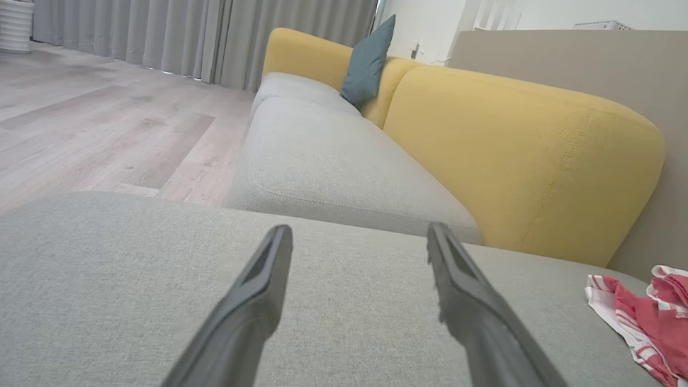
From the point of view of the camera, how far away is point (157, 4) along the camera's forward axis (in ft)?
10.57

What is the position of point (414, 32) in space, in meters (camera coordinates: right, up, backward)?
(0.500, 1.143, -2.473)

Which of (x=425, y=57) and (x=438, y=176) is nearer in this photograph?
(x=438, y=176)

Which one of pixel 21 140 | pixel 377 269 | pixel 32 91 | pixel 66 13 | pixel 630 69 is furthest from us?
pixel 66 13

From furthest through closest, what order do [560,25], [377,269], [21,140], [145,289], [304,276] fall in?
[560,25] > [21,140] > [377,269] > [304,276] > [145,289]

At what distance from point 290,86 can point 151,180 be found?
3.269ft

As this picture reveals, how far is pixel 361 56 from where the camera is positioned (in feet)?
6.70

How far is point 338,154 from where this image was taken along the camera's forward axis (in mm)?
874

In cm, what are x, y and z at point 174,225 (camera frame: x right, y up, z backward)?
(-19.7, -3.8, -40.8)

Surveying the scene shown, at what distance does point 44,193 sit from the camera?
1.04 m

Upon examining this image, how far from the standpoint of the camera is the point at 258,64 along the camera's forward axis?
3.58 m

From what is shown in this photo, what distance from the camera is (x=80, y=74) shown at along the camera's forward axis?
2.48 metres

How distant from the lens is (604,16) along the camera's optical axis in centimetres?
128.2

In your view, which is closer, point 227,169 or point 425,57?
point 227,169

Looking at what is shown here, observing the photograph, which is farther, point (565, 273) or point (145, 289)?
point (565, 273)

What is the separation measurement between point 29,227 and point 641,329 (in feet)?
2.28

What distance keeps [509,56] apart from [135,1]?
333.9cm

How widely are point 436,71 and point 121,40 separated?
323.9cm

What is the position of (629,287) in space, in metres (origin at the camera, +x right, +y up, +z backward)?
(0.532, -0.175, -0.606)

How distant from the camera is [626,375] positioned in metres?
0.34

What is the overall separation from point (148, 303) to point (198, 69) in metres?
3.67

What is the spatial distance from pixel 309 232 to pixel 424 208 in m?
0.37

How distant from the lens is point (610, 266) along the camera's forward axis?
2.737 feet
